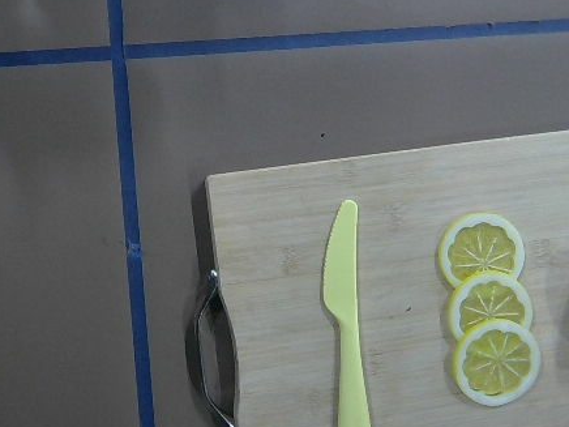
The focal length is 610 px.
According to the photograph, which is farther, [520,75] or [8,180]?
[520,75]

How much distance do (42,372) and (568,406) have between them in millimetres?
362

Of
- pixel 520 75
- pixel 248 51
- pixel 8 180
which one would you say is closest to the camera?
pixel 8 180

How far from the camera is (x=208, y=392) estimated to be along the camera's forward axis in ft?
1.35

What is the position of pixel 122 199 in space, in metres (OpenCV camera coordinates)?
(-0.111, -0.010, 0.407)

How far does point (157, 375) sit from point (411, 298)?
181 mm

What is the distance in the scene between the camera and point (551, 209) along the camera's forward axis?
443mm

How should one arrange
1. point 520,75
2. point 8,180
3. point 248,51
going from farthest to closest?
point 520,75, point 248,51, point 8,180

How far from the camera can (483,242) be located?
43.3cm

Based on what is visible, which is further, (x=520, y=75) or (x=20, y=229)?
(x=520, y=75)

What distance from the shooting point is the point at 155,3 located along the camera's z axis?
1.352 ft

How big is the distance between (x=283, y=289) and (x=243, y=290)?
0.090 feet

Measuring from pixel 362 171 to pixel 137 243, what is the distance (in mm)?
161

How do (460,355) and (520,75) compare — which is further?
(520,75)

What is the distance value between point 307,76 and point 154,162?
0.12m

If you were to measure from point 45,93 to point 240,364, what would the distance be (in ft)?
0.74

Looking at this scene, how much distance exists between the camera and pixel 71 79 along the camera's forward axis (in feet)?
1.32

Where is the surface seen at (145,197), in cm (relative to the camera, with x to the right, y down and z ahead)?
(-9.5, -1.1, 40.9)

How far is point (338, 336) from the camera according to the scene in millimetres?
418

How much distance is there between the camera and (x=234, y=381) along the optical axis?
0.42m

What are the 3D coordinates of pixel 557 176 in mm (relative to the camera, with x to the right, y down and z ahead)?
(192, -26, 445)

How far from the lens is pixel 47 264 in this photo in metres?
0.40

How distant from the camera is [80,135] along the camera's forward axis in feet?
1.32
